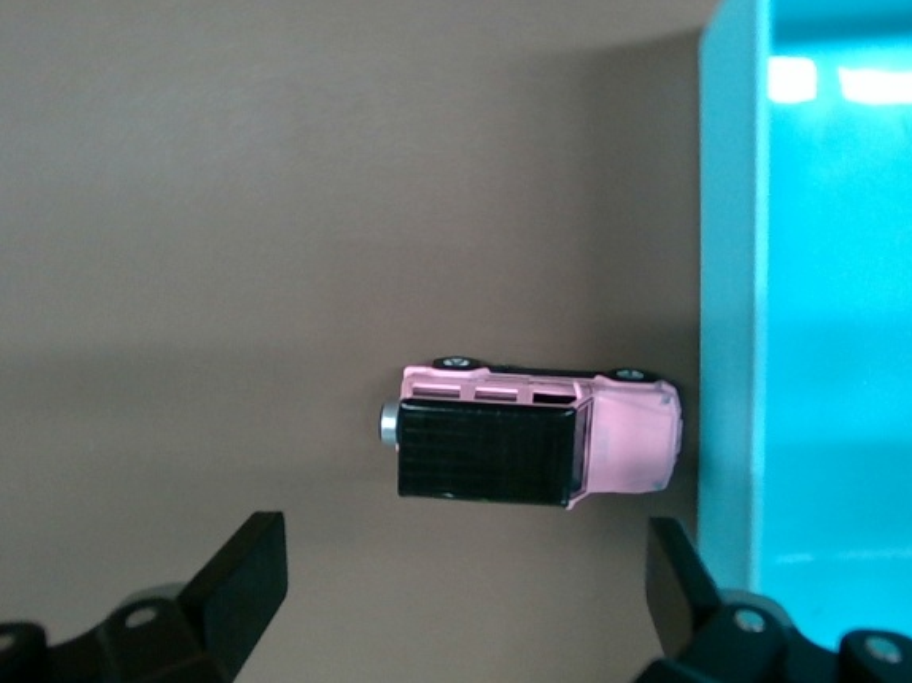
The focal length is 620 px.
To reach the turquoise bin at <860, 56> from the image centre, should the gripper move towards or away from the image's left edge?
away from
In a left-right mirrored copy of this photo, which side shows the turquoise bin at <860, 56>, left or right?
left
